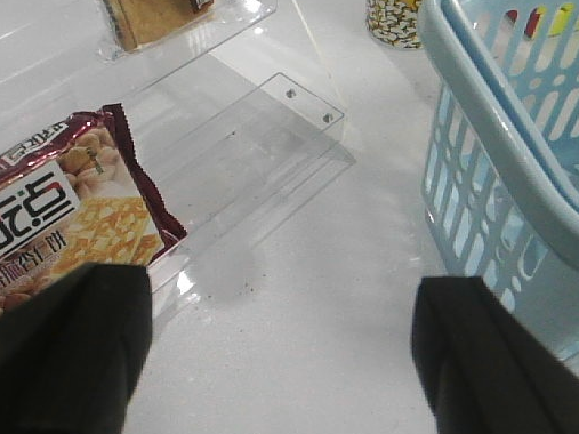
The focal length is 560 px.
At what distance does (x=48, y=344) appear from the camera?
8.8 centimetres

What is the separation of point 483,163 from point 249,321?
189 mm

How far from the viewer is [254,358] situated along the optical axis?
1.250 ft

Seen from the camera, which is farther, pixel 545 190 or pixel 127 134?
pixel 127 134

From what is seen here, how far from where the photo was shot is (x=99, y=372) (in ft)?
0.277

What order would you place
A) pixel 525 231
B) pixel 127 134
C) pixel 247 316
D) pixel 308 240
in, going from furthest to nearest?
pixel 308 240, pixel 247 316, pixel 127 134, pixel 525 231

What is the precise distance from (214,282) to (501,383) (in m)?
0.343

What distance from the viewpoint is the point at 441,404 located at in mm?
95

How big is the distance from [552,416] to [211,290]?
347 millimetres

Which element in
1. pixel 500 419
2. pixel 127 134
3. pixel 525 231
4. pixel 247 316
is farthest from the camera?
pixel 247 316

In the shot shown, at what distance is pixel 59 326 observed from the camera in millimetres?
92

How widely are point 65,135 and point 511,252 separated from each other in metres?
0.256

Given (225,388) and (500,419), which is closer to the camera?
(500,419)

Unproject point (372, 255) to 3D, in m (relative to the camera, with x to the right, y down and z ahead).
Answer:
(0.063, 0.029, 0.427)

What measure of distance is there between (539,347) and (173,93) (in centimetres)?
48.4

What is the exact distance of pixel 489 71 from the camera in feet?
0.875

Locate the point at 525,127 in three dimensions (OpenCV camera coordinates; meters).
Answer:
(0.104, -0.040, 0.247)

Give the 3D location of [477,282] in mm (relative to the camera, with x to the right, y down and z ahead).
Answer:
(36, 12, 107)

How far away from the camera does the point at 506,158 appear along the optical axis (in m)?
0.246

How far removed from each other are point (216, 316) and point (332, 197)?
0.137m

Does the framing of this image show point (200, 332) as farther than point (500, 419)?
Yes

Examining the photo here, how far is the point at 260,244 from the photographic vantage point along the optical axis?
43.2 centimetres

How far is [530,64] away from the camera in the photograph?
38.6 centimetres
